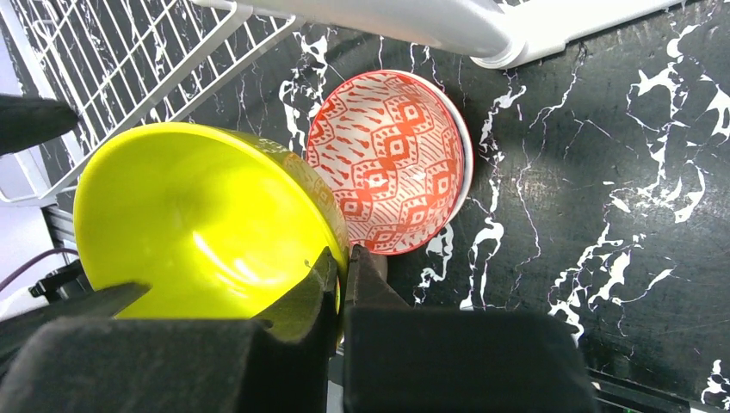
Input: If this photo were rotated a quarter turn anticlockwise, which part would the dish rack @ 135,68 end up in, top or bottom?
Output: Bottom
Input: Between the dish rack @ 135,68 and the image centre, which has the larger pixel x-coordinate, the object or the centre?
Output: The centre
